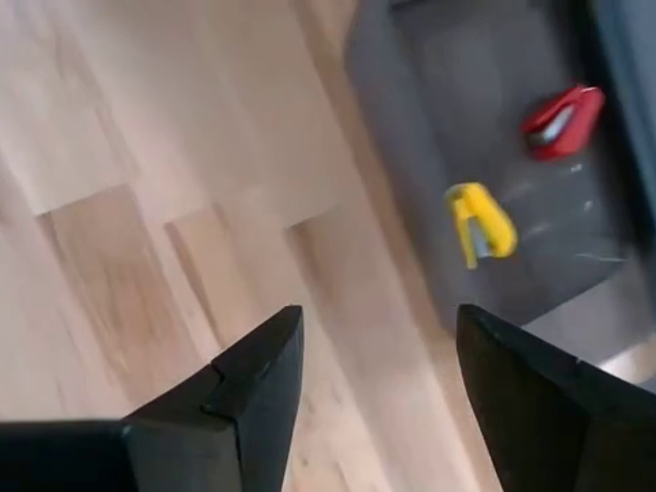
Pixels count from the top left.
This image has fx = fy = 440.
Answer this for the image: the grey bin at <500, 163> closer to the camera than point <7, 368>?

no

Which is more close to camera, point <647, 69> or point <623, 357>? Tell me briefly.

Point <647, 69>, it seems.

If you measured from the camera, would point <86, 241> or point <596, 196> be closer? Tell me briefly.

Point <86, 241>, it seems.

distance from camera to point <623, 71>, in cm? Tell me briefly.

Looks like 21.4 cm.

